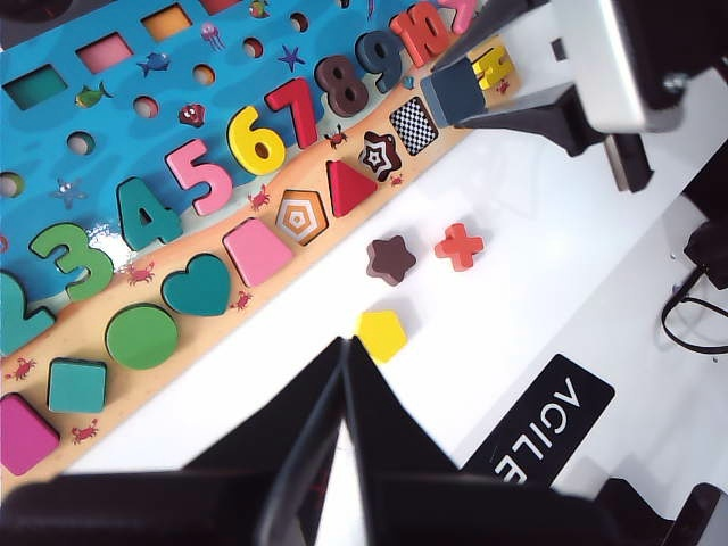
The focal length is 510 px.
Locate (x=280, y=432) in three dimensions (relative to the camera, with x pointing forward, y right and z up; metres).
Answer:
(0.076, -0.014, -0.023)

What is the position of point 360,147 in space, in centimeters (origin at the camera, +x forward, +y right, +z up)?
(32.5, -0.9, 8.0)

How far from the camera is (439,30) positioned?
1.185ft

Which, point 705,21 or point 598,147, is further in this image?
point 598,147

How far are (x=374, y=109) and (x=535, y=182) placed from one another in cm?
14.3

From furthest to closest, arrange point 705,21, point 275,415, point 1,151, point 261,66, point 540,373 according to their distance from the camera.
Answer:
point 540,373, point 261,66, point 1,151, point 705,21, point 275,415

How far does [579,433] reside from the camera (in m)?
0.394

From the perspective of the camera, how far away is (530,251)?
0.381 metres

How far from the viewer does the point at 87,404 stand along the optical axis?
0.784 ft

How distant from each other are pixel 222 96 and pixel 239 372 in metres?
0.150

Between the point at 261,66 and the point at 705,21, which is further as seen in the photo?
the point at 261,66

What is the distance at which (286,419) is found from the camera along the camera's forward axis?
8.0 centimetres

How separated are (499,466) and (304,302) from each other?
18.5cm

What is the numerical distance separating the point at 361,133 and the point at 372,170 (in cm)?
2.4

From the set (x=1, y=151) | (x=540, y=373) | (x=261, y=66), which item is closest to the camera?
(x=1, y=151)

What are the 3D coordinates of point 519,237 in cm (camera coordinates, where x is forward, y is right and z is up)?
(37.9, 10.7, 2.7)

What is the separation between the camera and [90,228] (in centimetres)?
24.5

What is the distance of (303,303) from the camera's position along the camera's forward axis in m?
0.301

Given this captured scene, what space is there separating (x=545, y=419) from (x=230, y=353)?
24.1 cm

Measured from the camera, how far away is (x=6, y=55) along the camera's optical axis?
0.766 feet

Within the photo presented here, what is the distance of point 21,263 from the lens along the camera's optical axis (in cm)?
23.2

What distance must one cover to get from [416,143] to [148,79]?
0.169 metres

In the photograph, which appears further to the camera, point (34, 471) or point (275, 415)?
point (34, 471)
